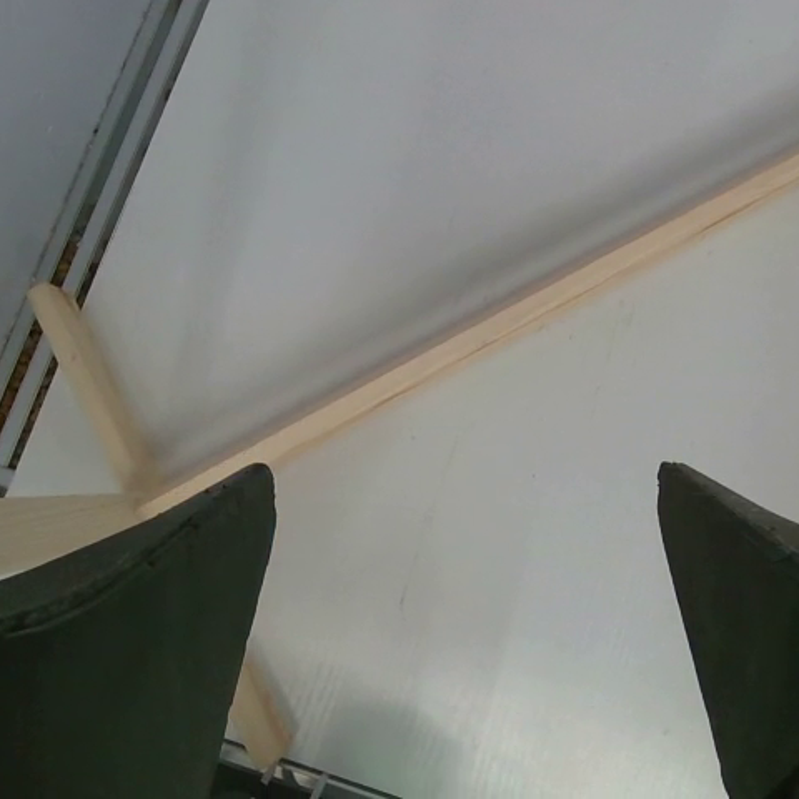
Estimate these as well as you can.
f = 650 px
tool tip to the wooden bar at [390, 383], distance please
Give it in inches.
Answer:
The fingertips are 7.3 inches from the wooden bar at [390, 383].
